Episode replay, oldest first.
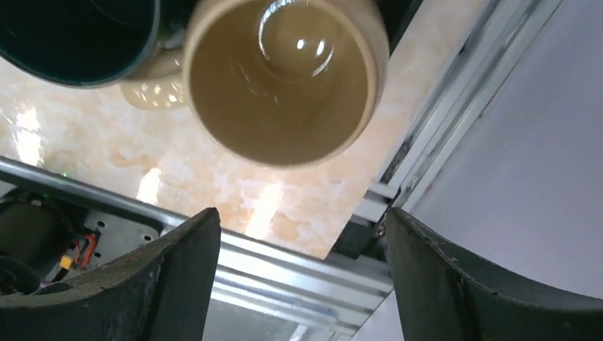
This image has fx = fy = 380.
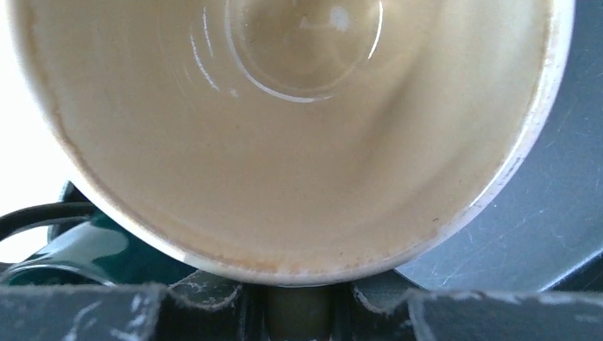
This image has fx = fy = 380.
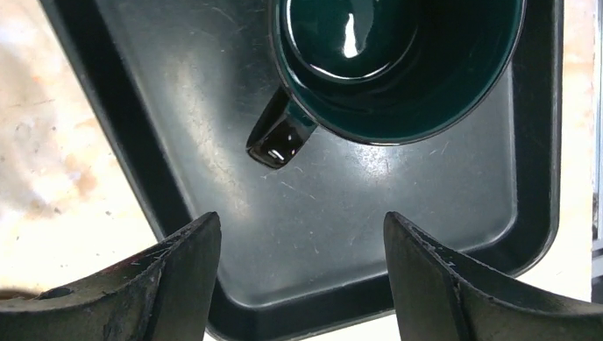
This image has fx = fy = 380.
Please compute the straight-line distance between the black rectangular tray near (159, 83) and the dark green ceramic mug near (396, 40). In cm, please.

13.1 cm

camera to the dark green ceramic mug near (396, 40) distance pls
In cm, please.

20.4 cm

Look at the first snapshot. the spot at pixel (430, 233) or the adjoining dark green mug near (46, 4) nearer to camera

the spot at pixel (430, 233)

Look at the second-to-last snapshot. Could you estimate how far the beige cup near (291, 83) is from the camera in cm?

14.2 cm

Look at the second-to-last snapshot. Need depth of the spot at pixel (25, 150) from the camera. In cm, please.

23.0 cm

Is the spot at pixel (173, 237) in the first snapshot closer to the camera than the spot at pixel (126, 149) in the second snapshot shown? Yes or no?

no

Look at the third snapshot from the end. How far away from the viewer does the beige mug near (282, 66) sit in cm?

23.2 cm

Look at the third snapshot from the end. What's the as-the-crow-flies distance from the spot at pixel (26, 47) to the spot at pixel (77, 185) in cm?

17.1 cm

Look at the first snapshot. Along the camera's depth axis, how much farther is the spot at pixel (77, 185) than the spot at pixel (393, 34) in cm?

10.8 cm

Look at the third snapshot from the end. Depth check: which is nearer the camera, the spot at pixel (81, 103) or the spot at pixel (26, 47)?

the spot at pixel (26, 47)

